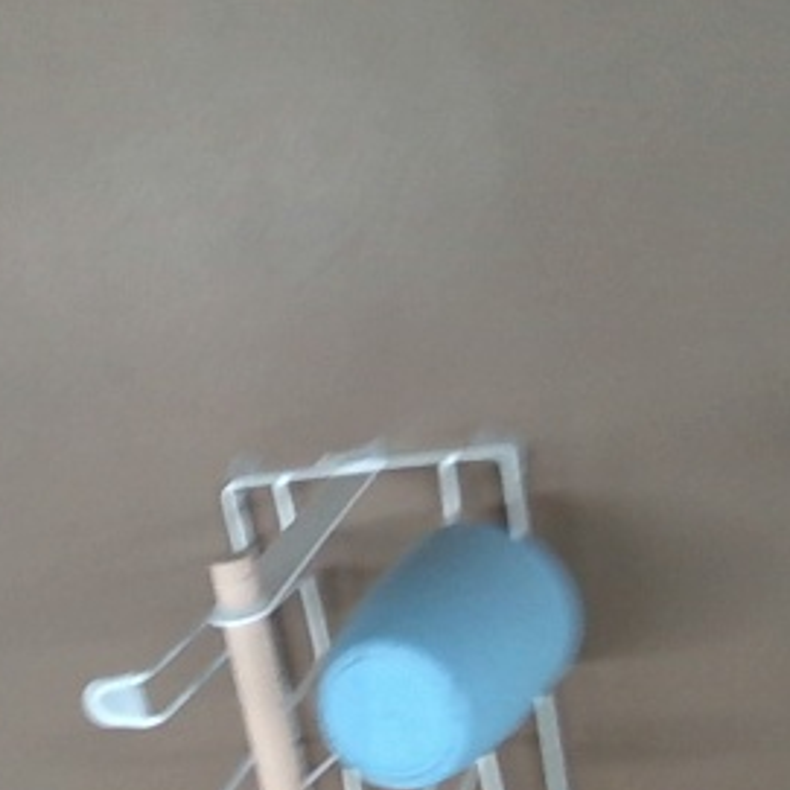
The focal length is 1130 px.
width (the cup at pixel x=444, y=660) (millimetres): 70
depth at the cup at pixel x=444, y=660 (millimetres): 356
